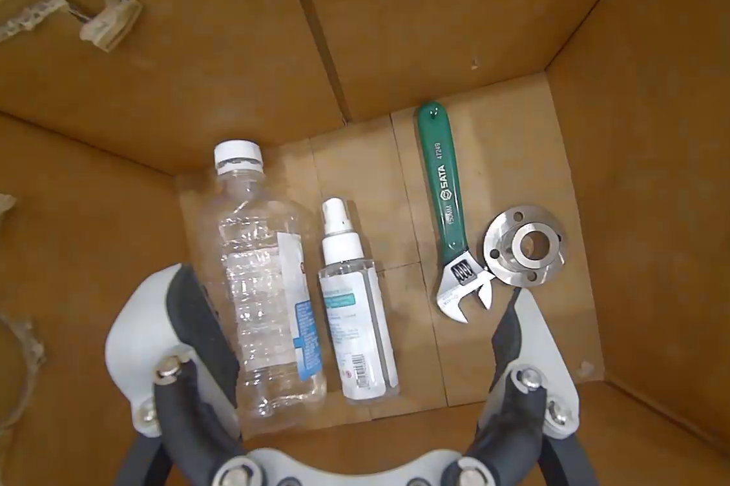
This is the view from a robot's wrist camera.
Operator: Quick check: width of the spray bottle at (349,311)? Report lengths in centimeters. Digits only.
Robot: 3.7
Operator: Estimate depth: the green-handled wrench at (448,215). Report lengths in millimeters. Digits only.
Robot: 214
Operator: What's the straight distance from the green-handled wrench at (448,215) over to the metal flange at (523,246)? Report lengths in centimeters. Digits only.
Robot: 5.9
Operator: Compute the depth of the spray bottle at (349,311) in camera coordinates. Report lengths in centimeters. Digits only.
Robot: 19.6
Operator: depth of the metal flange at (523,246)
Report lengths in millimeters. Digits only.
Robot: 217
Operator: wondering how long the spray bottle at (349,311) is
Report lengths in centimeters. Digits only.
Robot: 13.5
